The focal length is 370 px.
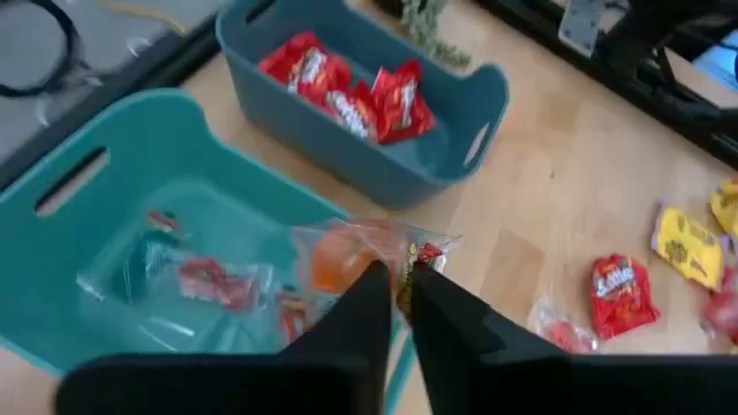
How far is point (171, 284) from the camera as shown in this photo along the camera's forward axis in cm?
23.2

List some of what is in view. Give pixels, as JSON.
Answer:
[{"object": "clear-wrapped orange sweet", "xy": [345, 256]}]

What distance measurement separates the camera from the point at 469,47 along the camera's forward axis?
1.406 ft

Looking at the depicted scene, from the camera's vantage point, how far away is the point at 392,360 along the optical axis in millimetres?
202

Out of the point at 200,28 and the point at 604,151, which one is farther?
the point at 604,151

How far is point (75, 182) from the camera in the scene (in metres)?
0.201

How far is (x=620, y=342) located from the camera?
1.059ft

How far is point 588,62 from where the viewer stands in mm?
458

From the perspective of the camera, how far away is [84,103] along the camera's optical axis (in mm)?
263

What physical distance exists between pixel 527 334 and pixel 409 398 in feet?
0.726

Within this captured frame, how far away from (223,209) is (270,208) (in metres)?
0.034

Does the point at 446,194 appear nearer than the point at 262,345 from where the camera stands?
No

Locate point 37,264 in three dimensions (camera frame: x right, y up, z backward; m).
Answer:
(-0.171, -0.027, -0.189)

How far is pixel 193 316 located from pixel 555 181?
0.347 metres

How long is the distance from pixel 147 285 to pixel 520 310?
277 mm

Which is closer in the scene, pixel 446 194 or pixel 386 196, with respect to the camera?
pixel 386 196

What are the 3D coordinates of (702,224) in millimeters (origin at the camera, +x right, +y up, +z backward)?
(372, -14, -415)

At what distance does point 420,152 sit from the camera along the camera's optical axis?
340 mm
